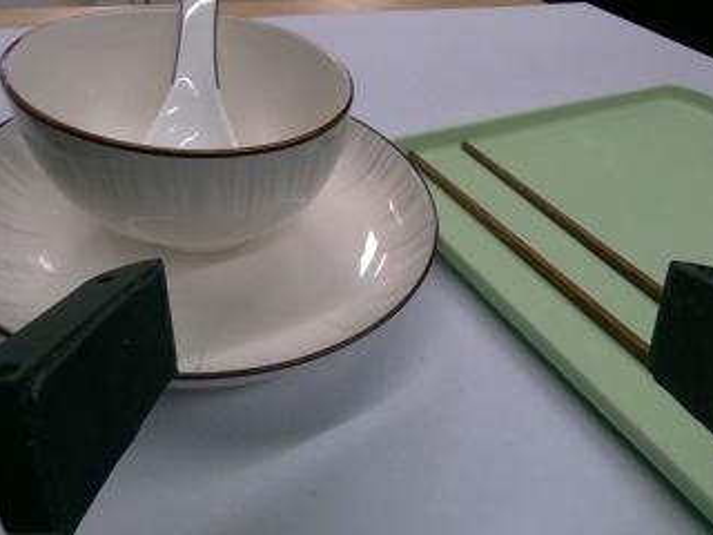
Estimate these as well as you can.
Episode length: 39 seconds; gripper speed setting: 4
> Can you tell me whether the white ceramic plate @ 186,273 or the point @ 181,190 is closer to the camera?
The nearer one is the point @ 181,190.
> For this image, determine the depth of the surface at 544,482. (in centimeters) Round it.
I'd estimate 16 centimetres.
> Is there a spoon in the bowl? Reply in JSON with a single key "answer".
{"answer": "yes"}
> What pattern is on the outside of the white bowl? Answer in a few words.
Faint grey vertical streaks
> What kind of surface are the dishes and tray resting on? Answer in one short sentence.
They are resting on a plain, pale tabletop.
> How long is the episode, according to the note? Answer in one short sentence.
The episode is 39 seconds long.
> Work out how far the surface at 480,404 is from the camera's viewpoint. (in centimeters) Round it.
I'd say 18 centimetres.
